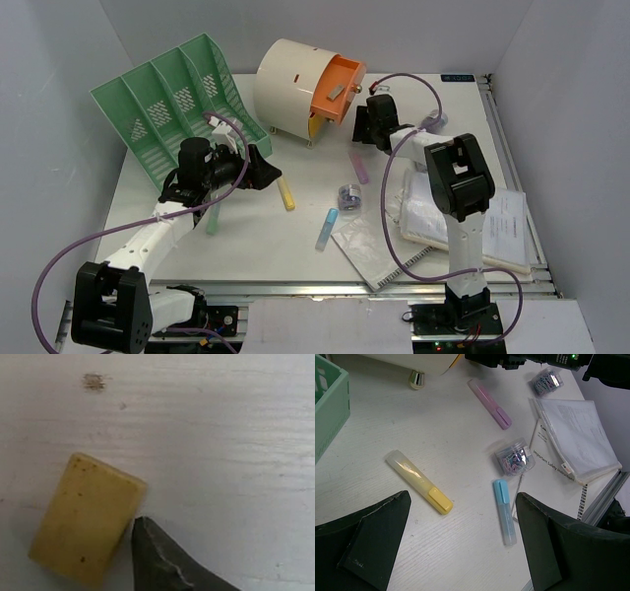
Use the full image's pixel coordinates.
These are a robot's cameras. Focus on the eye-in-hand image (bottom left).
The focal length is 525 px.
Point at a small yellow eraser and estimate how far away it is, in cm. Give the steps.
Pixel: (84, 519)
Edges: (61, 575), (112, 466)
Size in the image = sqrt((112 - 61)^2 + (575 - 466)^2) = 120 px
Actual size: about 3.5 cm
Depth = focal length * actual size / size in the image = 525 * 3.5 / 120 = 15.3 cm
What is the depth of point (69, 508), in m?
0.151
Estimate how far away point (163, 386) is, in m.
0.148
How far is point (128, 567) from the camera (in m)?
0.151
